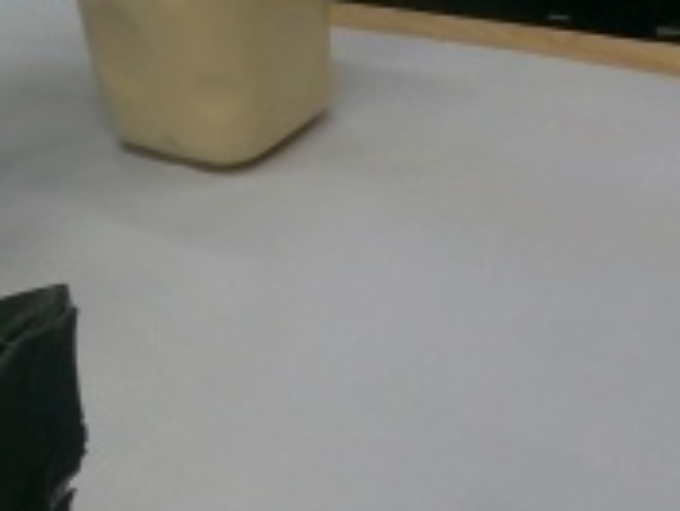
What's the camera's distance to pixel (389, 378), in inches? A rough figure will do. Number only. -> 9
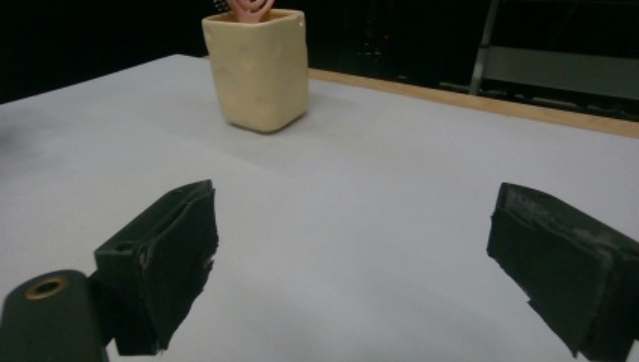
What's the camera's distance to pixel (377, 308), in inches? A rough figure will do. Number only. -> 7
